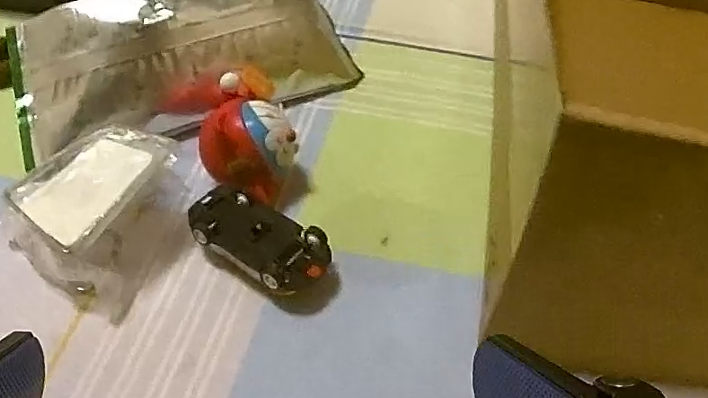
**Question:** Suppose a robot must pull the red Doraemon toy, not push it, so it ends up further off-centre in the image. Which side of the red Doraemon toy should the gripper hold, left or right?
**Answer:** left

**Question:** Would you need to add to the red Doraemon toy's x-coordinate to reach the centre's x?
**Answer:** yes

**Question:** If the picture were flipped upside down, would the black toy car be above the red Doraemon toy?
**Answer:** yes

